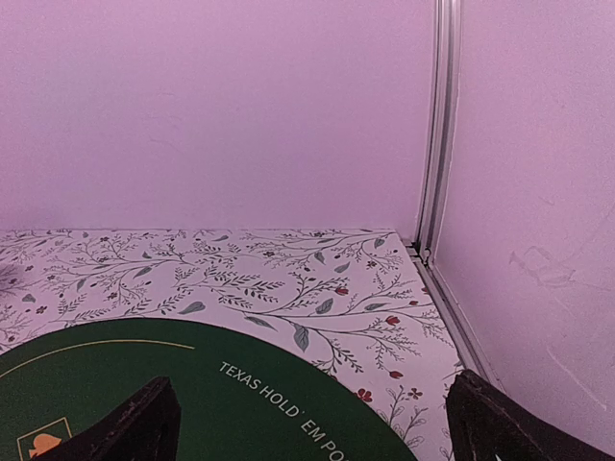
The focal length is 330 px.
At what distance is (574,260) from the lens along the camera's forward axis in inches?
7.80

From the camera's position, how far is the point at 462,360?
278mm

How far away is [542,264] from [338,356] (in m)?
0.206

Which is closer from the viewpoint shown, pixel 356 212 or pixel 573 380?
pixel 573 380

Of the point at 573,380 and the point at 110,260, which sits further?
the point at 110,260

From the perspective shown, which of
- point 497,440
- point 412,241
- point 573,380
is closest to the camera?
point 497,440

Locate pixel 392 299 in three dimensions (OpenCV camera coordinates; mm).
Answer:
(96, 81, 364)

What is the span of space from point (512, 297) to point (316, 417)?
225 mm

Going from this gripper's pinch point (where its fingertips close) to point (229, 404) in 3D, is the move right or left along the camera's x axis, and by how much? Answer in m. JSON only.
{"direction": "left", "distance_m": 0.066}

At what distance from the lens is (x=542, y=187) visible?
0.240m

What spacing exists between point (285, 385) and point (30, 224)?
0.640 metres

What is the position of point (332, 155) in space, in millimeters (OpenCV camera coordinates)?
(34, -109, 477)

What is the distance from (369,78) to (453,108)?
127 millimetres

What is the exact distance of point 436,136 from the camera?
444 mm

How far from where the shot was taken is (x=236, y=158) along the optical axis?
477mm

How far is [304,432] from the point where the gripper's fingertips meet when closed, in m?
0.156

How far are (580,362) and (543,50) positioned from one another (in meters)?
0.262

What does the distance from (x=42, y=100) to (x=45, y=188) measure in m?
0.170

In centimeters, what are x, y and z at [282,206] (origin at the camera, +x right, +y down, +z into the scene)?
(-4.1, -3.5, 51.1)

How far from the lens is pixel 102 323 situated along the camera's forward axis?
0.308 m

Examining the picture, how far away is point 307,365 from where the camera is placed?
0.275 meters

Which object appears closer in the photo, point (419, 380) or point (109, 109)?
point (419, 380)

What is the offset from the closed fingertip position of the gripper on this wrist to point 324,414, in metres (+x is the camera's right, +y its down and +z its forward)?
(0.010, 0.093, 0.135)

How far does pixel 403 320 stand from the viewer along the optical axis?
1.084 ft

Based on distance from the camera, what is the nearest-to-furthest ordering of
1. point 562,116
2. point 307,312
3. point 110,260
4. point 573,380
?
1. point 573,380
2. point 562,116
3. point 307,312
4. point 110,260

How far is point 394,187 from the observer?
0.501 metres

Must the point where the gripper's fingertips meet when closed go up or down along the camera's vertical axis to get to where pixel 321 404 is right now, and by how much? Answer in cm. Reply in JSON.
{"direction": "down", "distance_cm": 8.9}
